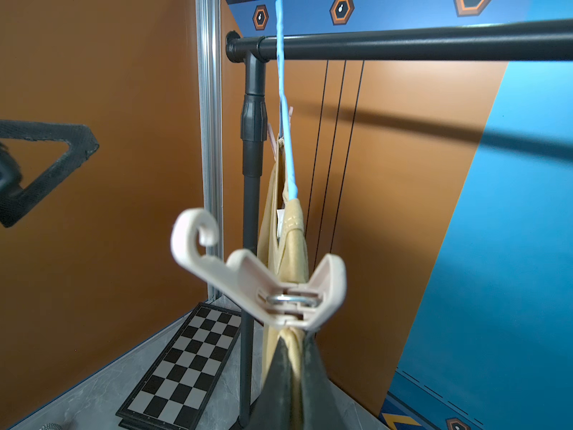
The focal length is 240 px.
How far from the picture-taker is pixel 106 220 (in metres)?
0.57

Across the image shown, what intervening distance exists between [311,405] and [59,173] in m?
0.19

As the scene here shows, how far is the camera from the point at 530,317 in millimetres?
360

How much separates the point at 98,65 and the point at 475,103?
2.164ft

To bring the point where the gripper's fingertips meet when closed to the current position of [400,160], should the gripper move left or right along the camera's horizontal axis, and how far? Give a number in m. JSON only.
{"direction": "right", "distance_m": 0.199}

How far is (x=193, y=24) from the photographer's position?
577 mm

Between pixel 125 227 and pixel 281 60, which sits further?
pixel 125 227

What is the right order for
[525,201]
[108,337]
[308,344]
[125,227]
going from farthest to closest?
1. [108,337]
2. [125,227]
3. [525,201]
4. [308,344]

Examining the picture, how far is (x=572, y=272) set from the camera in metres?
0.32

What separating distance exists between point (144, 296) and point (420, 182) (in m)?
0.74

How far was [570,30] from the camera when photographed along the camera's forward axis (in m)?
0.12

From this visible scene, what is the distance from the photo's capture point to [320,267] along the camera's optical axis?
0.08 meters

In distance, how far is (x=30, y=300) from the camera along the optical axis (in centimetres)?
50.7

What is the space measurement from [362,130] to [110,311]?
2.383 feet

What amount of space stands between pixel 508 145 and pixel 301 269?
0.40m

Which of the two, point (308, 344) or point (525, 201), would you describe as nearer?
point (308, 344)

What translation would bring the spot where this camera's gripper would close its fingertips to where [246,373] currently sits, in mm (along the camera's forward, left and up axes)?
(359, 78, -224)

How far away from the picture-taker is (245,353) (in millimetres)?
437

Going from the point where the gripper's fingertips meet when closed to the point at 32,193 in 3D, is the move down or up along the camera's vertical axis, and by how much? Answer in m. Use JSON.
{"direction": "up", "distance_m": 0.061}

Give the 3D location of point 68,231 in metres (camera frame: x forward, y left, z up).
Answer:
(0.521, 0.452, -0.032)

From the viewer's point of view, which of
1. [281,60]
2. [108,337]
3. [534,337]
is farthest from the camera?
[108,337]

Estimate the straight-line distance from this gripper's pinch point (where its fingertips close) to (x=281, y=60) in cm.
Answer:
22.3

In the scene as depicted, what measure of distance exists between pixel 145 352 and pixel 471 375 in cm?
77.5

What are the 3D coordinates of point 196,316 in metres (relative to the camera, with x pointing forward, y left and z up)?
(0.753, 0.272, -0.289)

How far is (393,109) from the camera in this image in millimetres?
402

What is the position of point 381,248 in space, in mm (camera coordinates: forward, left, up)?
(481, -194, -63)

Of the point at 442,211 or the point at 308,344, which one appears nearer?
the point at 308,344
